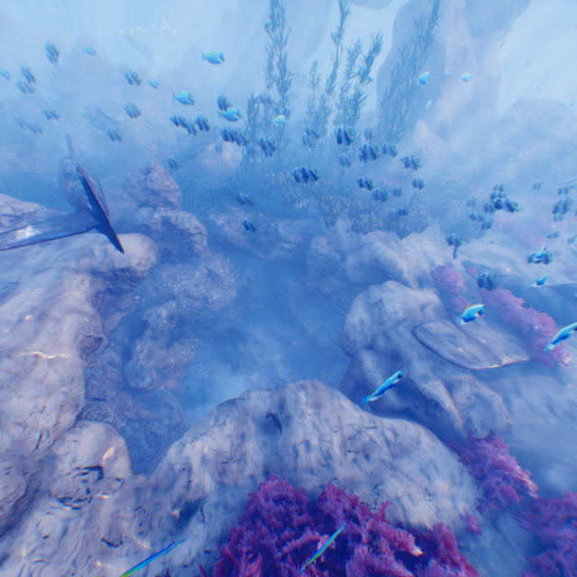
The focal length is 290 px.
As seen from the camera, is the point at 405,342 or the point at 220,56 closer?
the point at 405,342

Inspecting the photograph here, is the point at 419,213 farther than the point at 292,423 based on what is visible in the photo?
Yes

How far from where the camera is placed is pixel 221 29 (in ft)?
109

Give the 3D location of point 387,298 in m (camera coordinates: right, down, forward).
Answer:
(3.39, 0.36, 9.90)

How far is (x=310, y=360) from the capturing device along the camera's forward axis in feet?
45.6

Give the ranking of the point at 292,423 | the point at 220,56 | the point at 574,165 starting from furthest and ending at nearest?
the point at 574,165 → the point at 220,56 → the point at 292,423

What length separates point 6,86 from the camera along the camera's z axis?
22.8 meters

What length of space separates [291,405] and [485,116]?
25.9 meters

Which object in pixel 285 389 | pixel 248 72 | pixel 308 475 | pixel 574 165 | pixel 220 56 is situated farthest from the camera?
pixel 248 72

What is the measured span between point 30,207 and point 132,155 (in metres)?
8.47

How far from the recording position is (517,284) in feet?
35.0

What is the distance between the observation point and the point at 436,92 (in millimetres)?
18203

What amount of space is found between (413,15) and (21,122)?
74.0ft

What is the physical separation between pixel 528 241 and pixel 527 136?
9728 millimetres

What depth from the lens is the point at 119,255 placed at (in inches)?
330

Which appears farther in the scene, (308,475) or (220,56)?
(220,56)

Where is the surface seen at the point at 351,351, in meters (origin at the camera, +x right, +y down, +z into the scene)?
(2.09, 2.09, 9.64)

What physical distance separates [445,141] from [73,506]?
25.9 metres

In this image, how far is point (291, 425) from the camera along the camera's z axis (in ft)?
22.2

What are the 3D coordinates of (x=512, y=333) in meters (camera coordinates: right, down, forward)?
(7.15, 1.42, 9.21)

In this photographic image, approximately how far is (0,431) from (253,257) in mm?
9929

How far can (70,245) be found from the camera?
29.0 ft

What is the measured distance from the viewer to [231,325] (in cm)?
1391
